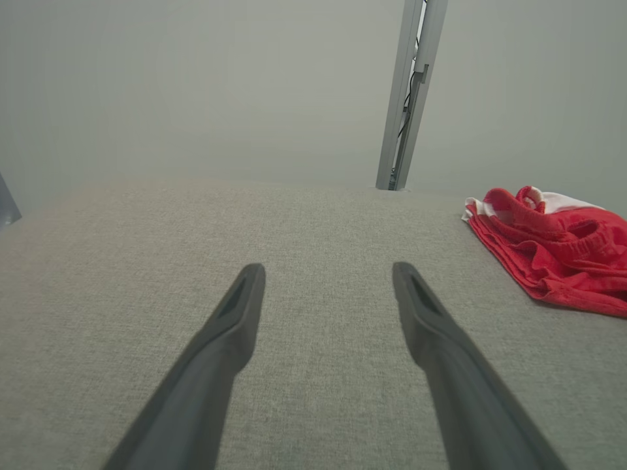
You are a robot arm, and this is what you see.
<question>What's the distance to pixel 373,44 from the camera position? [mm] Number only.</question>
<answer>572</answer>
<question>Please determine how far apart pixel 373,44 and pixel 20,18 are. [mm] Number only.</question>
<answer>672</answer>
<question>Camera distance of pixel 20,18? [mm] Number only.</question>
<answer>596</answer>
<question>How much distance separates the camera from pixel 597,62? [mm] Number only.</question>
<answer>541</answer>
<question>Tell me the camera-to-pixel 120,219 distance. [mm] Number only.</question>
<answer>333</answer>
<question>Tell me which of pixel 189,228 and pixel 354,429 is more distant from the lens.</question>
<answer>pixel 189,228</answer>
